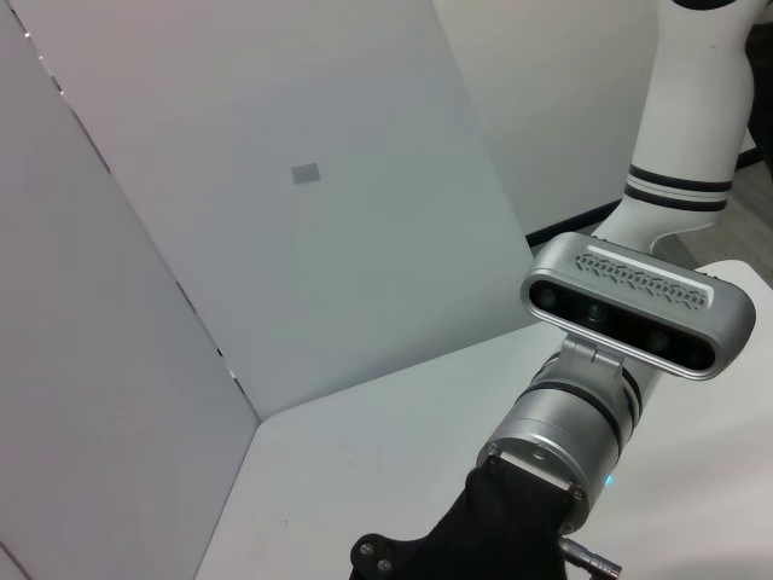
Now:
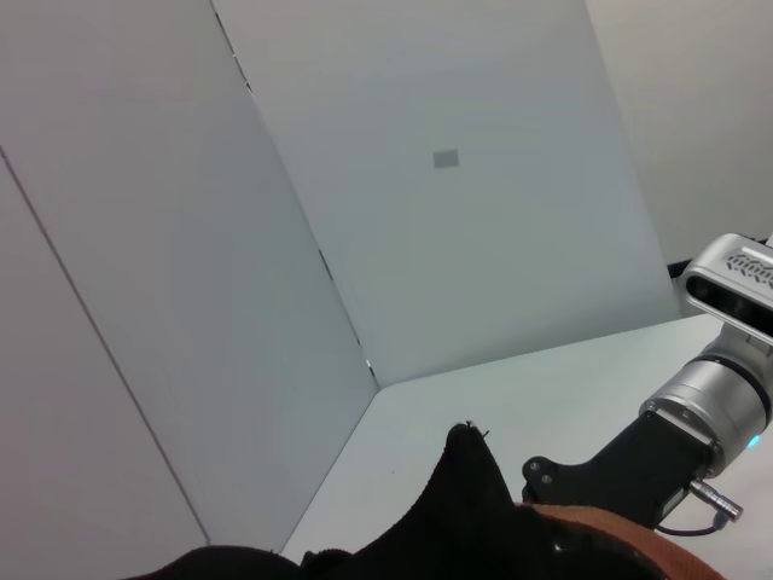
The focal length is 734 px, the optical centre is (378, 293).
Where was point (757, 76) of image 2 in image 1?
[586, 54]
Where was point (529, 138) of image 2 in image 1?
[389, 147]
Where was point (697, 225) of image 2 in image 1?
[544, 200]
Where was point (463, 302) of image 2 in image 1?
[338, 321]
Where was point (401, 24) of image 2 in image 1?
[240, 33]
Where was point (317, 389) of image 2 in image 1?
[190, 438]
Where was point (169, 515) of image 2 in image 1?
out of view
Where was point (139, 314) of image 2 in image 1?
out of view
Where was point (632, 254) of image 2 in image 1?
[501, 257]
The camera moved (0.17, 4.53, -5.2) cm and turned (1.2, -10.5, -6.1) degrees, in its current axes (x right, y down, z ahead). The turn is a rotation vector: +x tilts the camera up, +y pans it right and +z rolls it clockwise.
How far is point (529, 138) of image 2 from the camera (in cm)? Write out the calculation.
In image 1: (389, 147)
Lens distortion: small
Corrected for the turn = (389, 147) rotated by (-1.2, 10.5, 6.1) degrees = (540, 169)
Parallax in y = 169 - 138 = 31 px
Pixels from centre = 169 - 293 = -124 px
Depth = (focal length * move down - pixels from centre * move ahead) / parallax = (734 * 4.53 - (-124) * (-5.2)) / 31 = (3325.02 - 644.8) / 31 = 2680.22 / 31 = 86.5 cm
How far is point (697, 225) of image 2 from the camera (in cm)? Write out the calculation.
In image 1: (544, 200)
Lens distortion: small
Corrected for the turn = (544, 200) rotated by (-1.2, 10.5, 6.1) degrees = (701, 237)
Parallax in y = 237 - 225 = 12 px
Pixels from centre = 237 - 293 = -56 px
Depth = (focal length * move down - pixels from centre * move ahead) / parallax = (734 * 4.53 - (-56) * (-5.2)) / 12 = (3325.02 - 291.2) / 12 = 3033.82 / 12 = 252.8 cm
